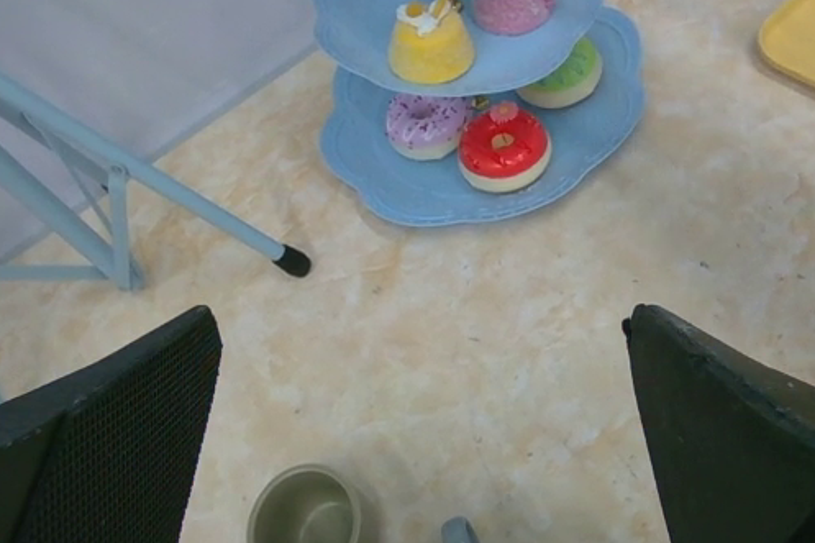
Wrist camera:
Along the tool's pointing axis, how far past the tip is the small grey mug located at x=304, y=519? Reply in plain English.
Still 6.1 cm.
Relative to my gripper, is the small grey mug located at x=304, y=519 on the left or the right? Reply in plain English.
Left, judging by the image.
